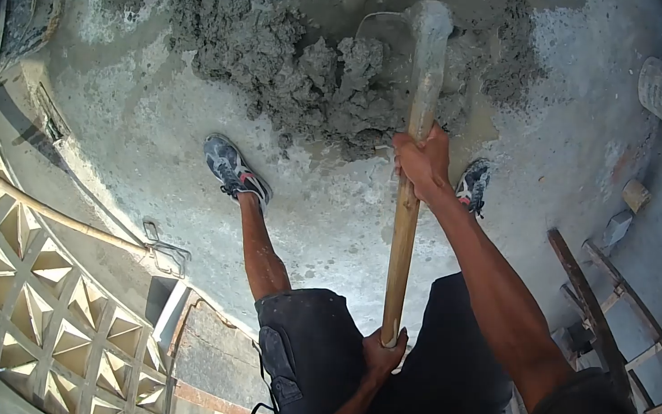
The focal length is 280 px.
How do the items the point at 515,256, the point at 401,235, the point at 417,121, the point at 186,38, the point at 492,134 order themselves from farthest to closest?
the point at 515,256
the point at 492,134
the point at 186,38
the point at 401,235
the point at 417,121

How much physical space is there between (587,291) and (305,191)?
1.217 meters

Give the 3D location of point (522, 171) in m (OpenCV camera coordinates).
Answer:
(0.694, -0.137, 0.833)

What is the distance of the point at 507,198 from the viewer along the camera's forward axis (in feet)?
2.997

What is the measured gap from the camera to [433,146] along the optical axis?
0.347 metres

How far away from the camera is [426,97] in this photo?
33.7cm

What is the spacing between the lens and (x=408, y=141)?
1.173ft

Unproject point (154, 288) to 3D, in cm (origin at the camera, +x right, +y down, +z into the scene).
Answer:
(-86.1, 37.2, 109.3)

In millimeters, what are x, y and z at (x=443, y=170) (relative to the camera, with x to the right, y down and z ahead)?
(149, -49, 346)

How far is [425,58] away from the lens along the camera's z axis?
0.315m

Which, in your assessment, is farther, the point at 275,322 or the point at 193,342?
the point at 193,342

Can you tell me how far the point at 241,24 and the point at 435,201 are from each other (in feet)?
1.573

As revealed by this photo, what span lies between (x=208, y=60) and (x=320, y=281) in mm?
926

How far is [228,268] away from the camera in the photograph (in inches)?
42.50

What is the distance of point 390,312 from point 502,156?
0.672m

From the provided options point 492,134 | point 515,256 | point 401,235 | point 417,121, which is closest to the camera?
point 417,121

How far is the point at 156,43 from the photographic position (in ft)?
1.772

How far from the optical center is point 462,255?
32.3 centimetres

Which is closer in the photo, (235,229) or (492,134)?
(492,134)

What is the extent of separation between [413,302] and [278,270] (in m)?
0.930

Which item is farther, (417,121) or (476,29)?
(476,29)

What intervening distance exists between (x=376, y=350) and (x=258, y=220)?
449 mm

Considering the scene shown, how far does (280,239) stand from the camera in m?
0.979
